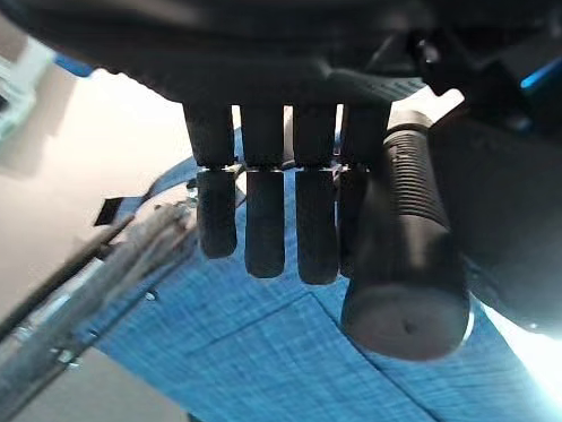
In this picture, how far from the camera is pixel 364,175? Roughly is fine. 4 inches
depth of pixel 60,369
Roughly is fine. 10 inches
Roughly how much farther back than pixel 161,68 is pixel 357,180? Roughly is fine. 2 inches
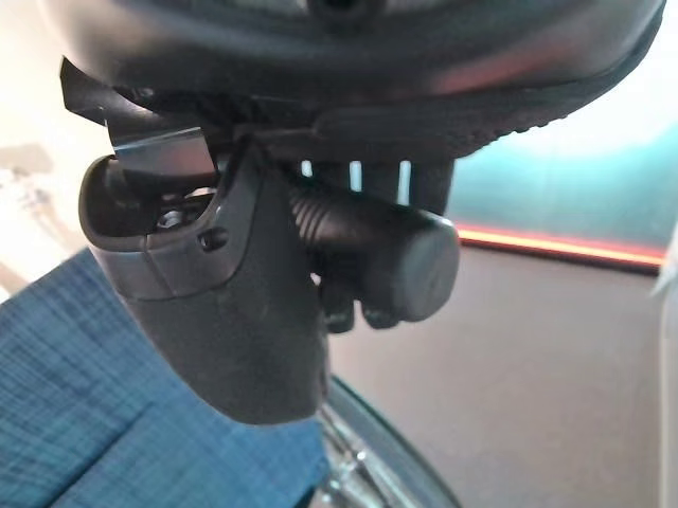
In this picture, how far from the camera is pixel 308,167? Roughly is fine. 4 inches
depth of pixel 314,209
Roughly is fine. 4 inches
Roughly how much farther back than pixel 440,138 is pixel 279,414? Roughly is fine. 1 inch
